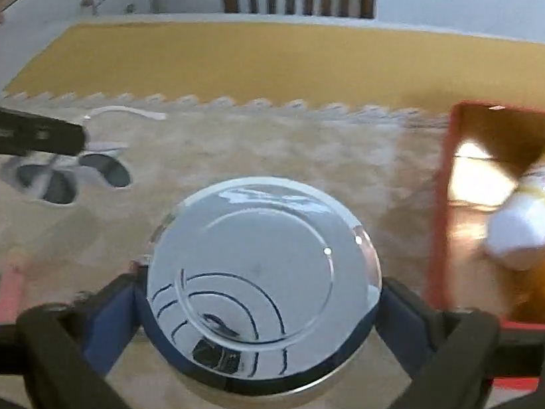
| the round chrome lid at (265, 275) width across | 0.06 m |
